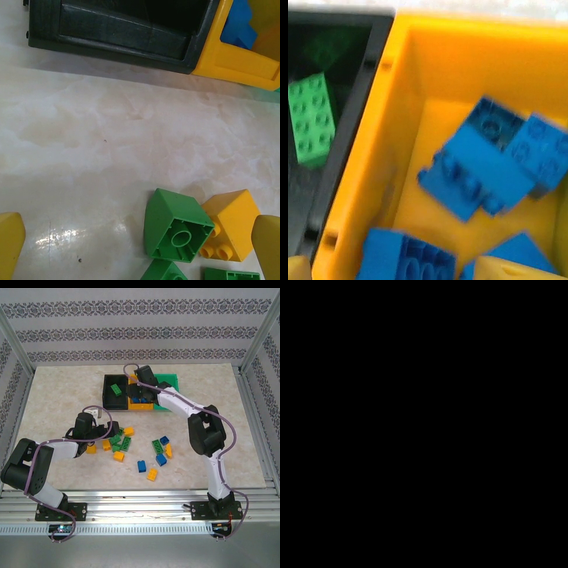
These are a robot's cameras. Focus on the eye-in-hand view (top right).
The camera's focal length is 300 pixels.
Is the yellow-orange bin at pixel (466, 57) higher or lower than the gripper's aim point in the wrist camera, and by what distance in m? Around 0.051 meters up, I think.
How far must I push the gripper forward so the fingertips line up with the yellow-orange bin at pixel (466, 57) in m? Still 0.104 meters.
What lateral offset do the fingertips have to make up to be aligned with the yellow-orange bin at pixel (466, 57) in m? 0.042 meters right to line up with the yellow-orange bin at pixel (466, 57).
